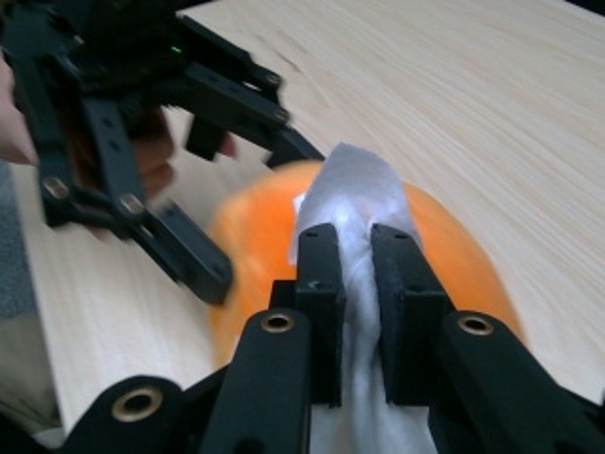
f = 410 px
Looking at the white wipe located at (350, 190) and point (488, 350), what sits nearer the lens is point (488, 350).
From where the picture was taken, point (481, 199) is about 285 millimeters away.
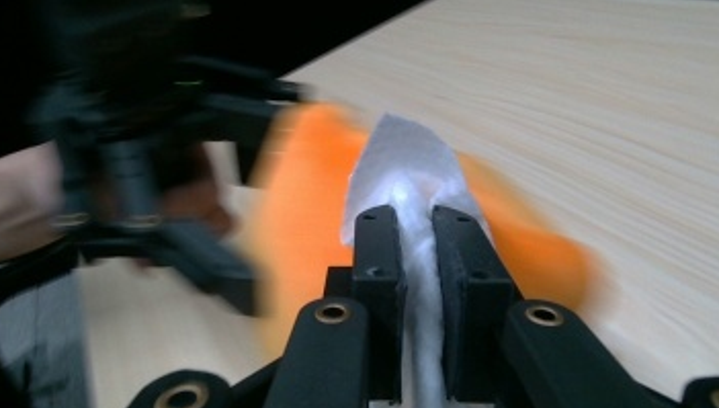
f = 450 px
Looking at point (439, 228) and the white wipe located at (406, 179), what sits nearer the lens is point (439, 228).
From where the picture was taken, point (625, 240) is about 240 millimeters away.
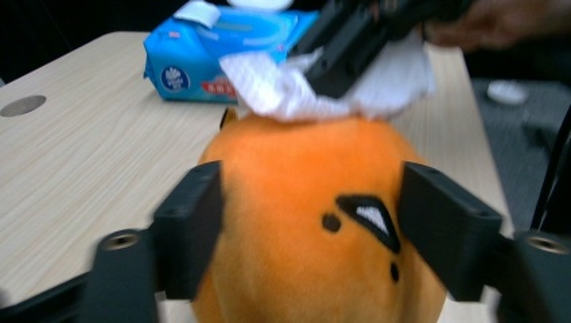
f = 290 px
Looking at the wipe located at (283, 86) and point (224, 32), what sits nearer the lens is the wipe located at (283, 86).
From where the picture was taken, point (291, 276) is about 93 millimeters away.
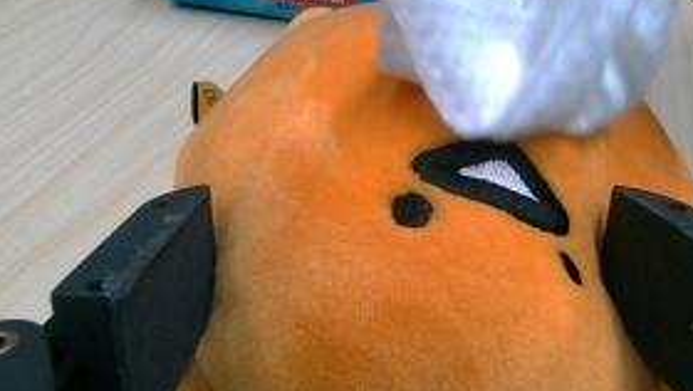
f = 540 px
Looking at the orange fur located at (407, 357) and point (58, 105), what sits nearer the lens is the orange fur located at (407, 357).
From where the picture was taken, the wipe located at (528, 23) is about 108 millimeters away.
